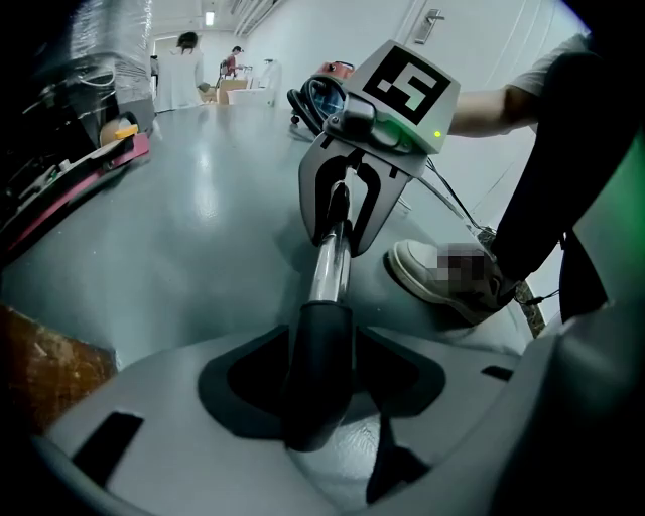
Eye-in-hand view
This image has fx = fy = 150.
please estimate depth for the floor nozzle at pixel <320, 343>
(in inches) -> The depth is 3.5 in.
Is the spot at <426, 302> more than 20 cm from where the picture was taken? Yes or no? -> yes
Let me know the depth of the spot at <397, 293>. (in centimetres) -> Approximately 23.1 cm.
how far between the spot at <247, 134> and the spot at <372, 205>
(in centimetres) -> That's roughly 63.9 cm.
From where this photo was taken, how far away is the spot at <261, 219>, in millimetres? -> The spot at <261, 219> sits about 234 mm away.
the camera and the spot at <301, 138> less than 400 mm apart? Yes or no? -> no
